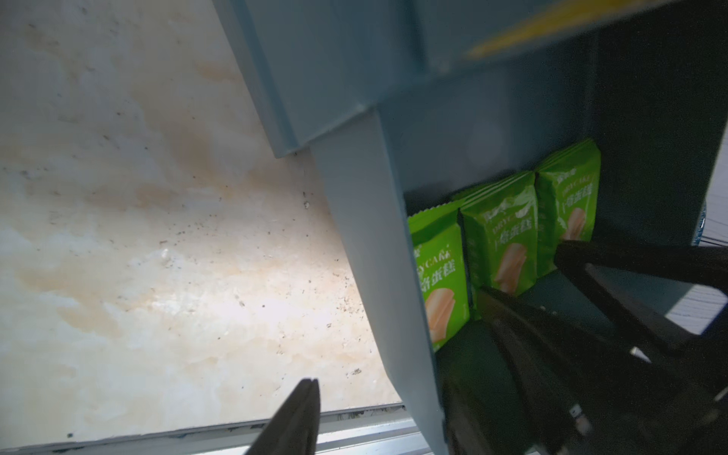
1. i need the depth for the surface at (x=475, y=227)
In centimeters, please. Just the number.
13.1
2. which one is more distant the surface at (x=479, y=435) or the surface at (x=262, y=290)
surface at (x=262, y=290)
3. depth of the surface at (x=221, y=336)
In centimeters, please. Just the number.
17.0
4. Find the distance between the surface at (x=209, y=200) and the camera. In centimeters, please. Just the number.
15.0
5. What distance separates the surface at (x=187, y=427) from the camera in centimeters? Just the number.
17.3
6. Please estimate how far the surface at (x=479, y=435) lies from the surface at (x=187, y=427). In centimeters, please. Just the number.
20.3
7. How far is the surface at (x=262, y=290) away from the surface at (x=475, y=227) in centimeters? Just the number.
14.1
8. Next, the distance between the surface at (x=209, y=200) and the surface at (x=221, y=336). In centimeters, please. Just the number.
8.5
